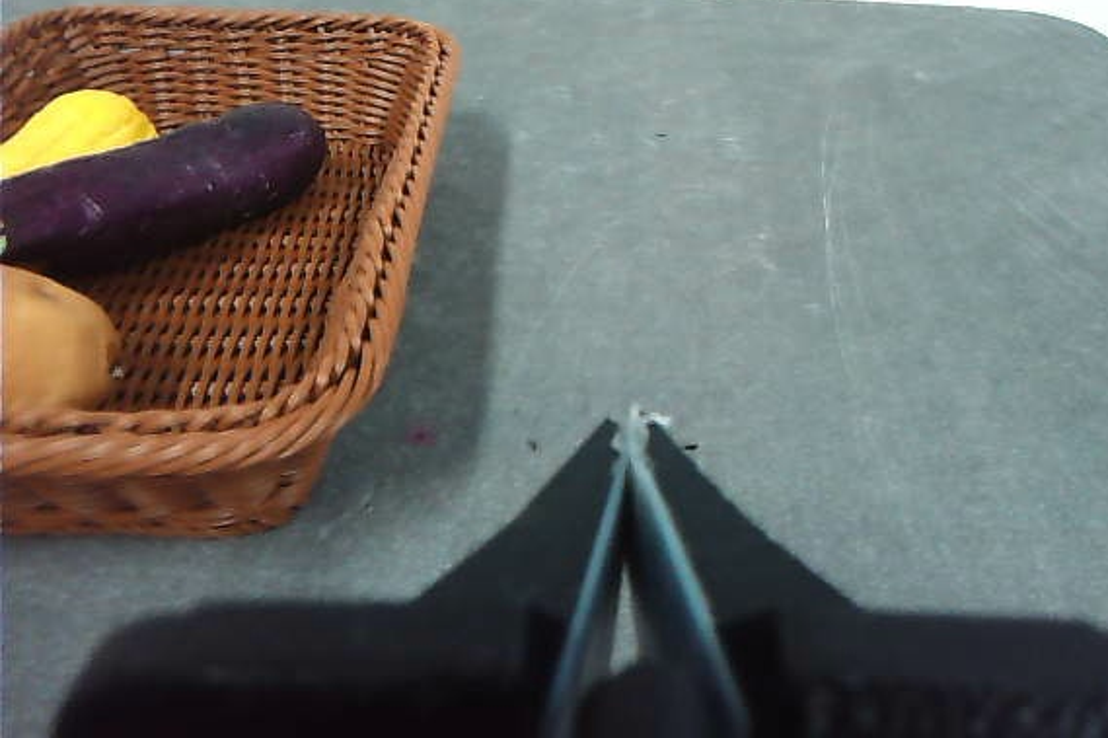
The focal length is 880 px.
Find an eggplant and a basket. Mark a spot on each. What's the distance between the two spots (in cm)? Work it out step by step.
Eggplant: at (110, 211), depth ≈ 28.8 cm
Basket: at (258, 330), depth ≈ 30.8 cm
Gap in the image plane ≈ 5.6 cm
Depth gap = 30.8 - 28.8 = 2.0 cm
Distance = √(gap in the image plane² + depth gap²) = √(5.6² + 2.0²) = 5.9 cm
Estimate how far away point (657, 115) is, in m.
0.516
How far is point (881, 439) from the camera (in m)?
0.308
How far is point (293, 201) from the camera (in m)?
0.364
